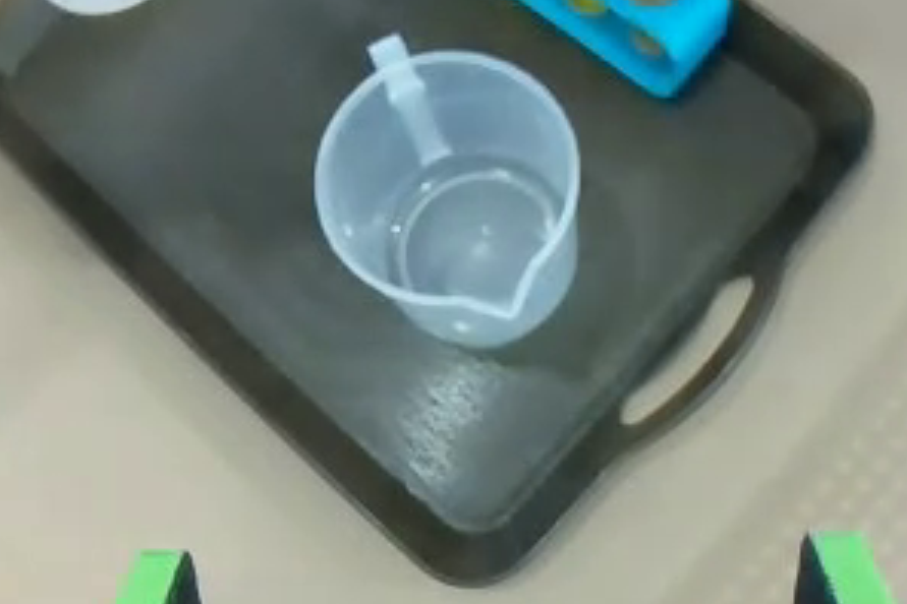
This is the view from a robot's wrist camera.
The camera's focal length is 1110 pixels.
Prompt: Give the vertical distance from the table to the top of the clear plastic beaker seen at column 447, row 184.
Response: 11 cm

